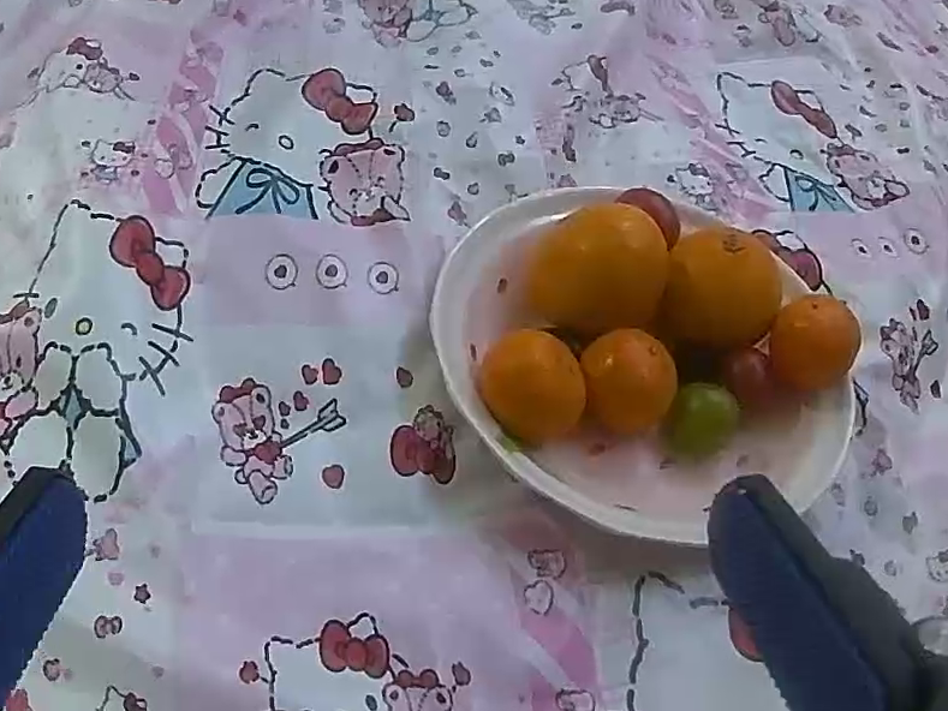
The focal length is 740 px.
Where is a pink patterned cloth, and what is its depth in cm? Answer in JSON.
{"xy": [340, 706], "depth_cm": 20.5}
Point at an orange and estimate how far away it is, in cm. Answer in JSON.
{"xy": [526, 370], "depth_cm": 27.5}
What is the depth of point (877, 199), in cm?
39.4
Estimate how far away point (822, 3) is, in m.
0.563
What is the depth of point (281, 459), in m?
0.271
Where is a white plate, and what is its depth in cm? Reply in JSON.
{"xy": [620, 484], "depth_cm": 27.7}
